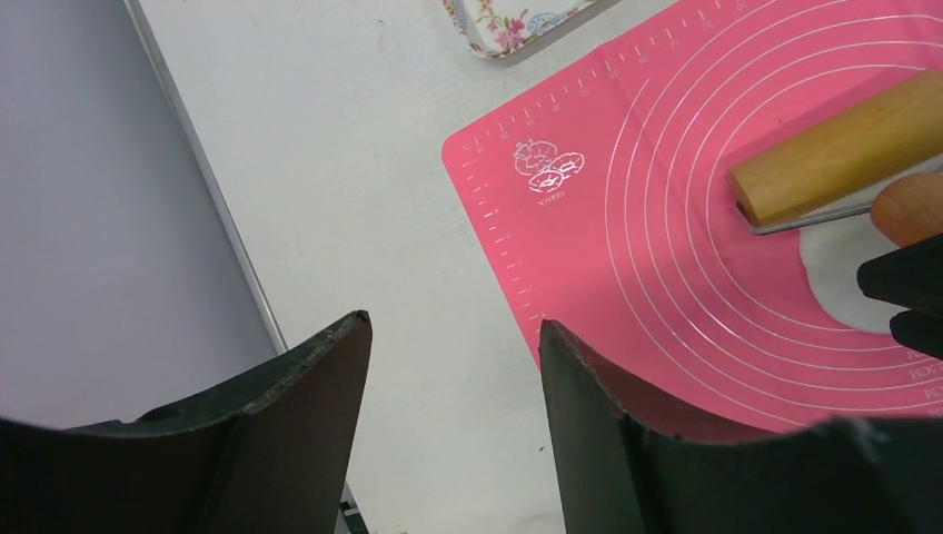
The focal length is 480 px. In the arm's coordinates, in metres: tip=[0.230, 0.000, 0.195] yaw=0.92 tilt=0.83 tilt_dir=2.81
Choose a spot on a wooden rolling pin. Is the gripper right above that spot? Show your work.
Wooden rolling pin: at (882, 138)
Spot straight below the gripper: (552, 269)
Error right in the image ≈ 0.163 m
Error up in the image ≈ 0.074 m
Image right, in the arm's axes = (cos(yaw), sin(yaw)) = (cos(0.92), sin(0.92)) = (0.606, 0.796)
Image up, in the arm's axes = (-sin(yaw), cos(yaw)) = (-0.796, 0.606)
Move = error right × image right + error up × image up = 0.163 × (0.606, 0.796) + 0.074 × (-0.796, 0.606) = (0.040, 0.175) m
New position = tip + move = (0.230, 0.000) + (0.040, 0.175) = (0.270, 0.175) m
Length of the move = √(0.040² + 0.175²) = 0.180 m
Lined up (within 0.02 m)? 0.180 ≥ 0.02, so no
